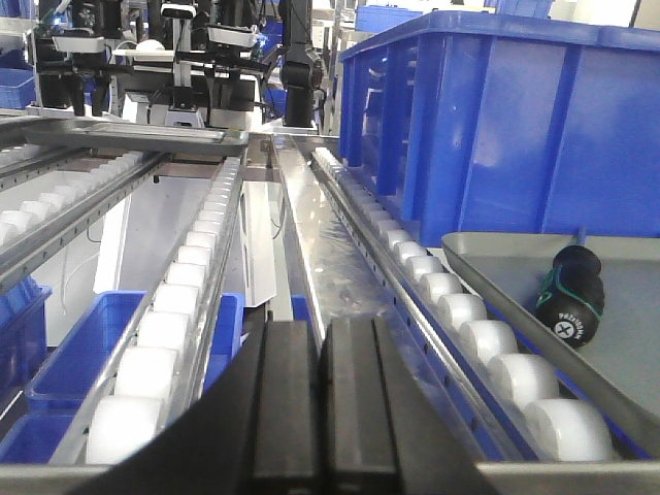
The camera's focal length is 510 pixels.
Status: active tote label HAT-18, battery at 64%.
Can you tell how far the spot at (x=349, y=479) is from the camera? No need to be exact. roughly 7 centimeters
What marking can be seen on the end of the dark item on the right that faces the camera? It has a pale, whitish design on its round end.
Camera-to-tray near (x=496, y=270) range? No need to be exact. roughly 35 centimeters
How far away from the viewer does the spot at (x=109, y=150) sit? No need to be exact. roughly 92 centimeters
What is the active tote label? HAT-18
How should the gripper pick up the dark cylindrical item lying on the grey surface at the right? Grip it gently across its narrow sides, since its rounded shape could let it roll.
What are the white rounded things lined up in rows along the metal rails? Small rollers or wheels
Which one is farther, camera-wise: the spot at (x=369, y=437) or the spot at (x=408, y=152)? the spot at (x=408, y=152)
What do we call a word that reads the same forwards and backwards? It is called a palindrome.
